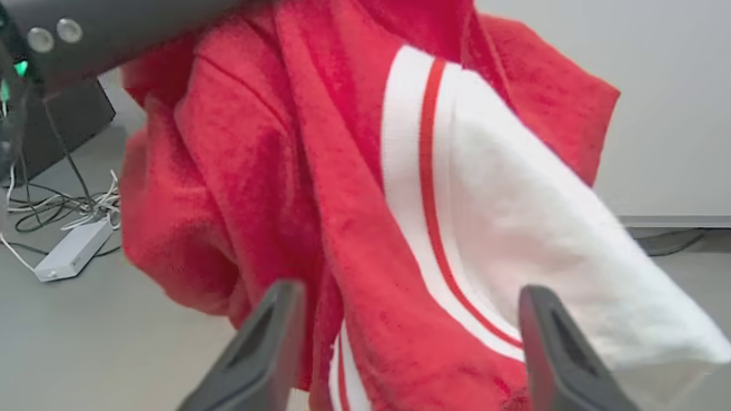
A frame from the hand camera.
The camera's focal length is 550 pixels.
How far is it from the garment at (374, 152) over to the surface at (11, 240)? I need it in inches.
62.5

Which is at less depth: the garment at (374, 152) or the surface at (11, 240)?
garment at (374, 152)

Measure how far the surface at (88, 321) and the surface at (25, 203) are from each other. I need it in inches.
30.5

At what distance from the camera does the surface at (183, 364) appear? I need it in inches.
33.6

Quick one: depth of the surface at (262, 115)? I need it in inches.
5.4

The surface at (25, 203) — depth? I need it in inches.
63.9

